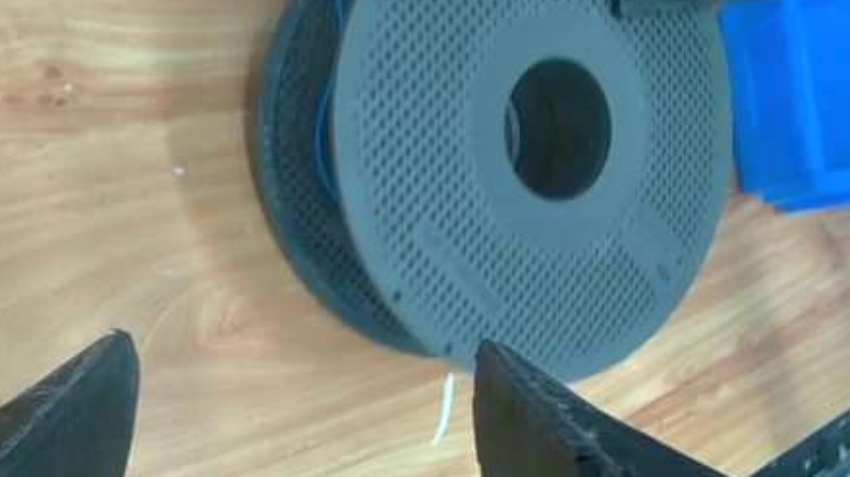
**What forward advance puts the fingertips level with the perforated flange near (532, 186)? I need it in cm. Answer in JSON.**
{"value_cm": 15.8}

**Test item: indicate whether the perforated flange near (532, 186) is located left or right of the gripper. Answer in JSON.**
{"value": "right"}

